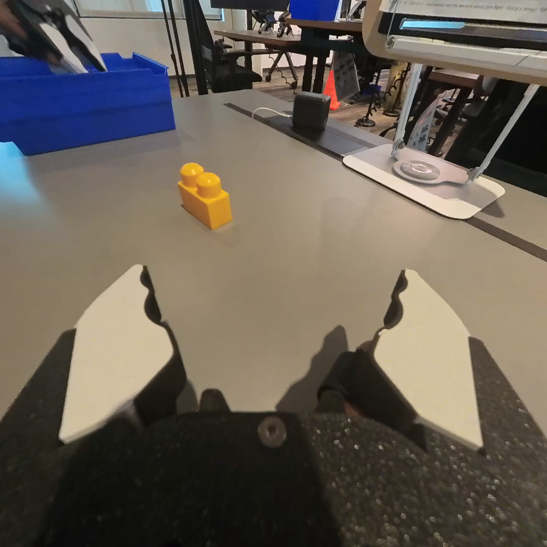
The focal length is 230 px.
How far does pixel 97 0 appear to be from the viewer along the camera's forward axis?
315.0 cm

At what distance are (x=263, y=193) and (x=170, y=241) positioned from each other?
152 mm

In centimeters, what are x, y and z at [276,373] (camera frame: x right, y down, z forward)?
(0.2, 7.6, 17.4)

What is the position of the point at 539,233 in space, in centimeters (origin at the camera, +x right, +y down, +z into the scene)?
(34.8, -5.3, 30.1)

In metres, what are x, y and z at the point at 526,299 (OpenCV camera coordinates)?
(0.252, 0.026, 0.228)

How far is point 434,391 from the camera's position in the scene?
0.201 feet

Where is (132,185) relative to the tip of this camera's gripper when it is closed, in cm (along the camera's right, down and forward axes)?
(-21.0, -12.2, 19.9)

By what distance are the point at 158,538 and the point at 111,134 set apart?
1.920 ft

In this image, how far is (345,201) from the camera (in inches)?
13.19

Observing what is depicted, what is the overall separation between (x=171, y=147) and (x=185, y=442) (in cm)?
51.2

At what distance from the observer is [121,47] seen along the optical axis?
3.483m

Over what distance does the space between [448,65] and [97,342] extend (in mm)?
431

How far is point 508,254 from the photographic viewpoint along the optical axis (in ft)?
0.889

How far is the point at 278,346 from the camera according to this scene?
0.188 metres

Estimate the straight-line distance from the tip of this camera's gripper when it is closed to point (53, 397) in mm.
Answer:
110

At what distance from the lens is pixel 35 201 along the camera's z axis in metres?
0.308

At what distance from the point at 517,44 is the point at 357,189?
0.201m

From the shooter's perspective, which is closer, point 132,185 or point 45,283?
point 45,283

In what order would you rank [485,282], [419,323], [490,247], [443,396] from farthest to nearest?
[490,247], [485,282], [419,323], [443,396]

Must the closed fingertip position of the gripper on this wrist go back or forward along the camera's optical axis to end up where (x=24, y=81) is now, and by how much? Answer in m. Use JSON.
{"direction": "forward", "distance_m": 0.189}

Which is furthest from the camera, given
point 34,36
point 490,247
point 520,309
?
point 34,36

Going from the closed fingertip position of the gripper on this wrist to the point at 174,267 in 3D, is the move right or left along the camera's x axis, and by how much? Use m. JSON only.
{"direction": "left", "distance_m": 0.103}

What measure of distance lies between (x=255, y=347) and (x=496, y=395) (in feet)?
0.488

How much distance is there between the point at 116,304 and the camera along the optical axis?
8.8cm

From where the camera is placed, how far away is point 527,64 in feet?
0.732

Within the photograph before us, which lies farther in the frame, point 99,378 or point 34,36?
point 34,36

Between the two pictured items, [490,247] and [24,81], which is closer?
[490,247]
